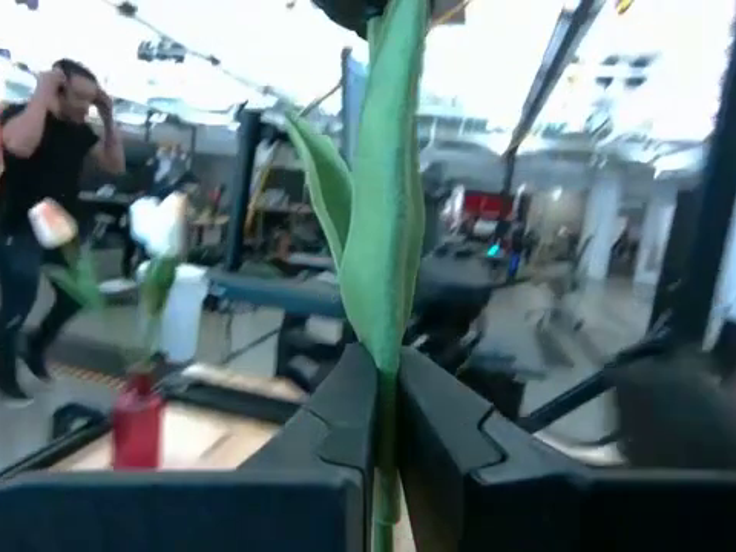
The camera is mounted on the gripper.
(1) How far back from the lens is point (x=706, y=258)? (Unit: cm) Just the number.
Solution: 61.6
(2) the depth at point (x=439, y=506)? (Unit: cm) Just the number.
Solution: 6.8
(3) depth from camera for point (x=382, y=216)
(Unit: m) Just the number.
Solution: 0.099
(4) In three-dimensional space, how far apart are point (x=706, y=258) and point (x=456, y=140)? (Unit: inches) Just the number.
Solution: 168.3
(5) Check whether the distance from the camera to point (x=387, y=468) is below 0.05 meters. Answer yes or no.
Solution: no
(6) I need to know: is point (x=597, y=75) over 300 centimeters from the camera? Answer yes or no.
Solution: yes
